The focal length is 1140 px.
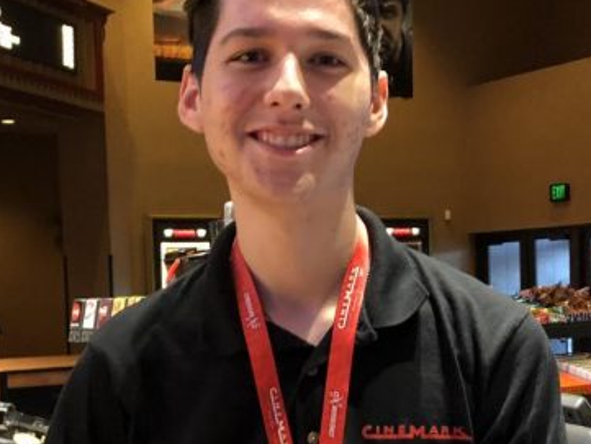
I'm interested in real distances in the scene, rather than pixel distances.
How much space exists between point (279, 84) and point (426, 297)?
23 cm

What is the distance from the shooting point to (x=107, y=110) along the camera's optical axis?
398 inches

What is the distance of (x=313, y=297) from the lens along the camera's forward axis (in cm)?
105

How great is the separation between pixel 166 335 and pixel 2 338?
42.5ft

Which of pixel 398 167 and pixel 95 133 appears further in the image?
pixel 398 167

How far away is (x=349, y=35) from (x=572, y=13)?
41.4 ft

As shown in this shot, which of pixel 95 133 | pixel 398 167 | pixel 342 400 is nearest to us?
pixel 342 400

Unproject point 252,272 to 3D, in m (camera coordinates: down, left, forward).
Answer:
(0.05, 0.04, 1.05)

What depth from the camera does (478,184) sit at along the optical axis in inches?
497

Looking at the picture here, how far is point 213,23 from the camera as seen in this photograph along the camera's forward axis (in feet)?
3.46

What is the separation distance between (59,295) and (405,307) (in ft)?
42.2

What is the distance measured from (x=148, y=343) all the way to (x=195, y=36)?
29 centimetres

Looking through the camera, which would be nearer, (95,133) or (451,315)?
(451,315)

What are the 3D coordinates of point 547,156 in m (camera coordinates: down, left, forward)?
(-0.66, -2.59, 11.80)

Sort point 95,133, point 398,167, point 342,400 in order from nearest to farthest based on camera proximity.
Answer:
point 342,400
point 95,133
point 398,167

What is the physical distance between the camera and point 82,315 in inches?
109

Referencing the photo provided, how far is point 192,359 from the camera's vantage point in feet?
3.29

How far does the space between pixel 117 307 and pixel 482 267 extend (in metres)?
10.3

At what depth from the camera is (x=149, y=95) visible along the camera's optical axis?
10.5 meters

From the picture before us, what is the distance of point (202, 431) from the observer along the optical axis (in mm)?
970

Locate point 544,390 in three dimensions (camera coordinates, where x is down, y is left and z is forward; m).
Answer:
(0.15, -0.22, 1.02)

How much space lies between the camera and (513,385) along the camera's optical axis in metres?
1.00

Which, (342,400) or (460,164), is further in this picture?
(460,164)
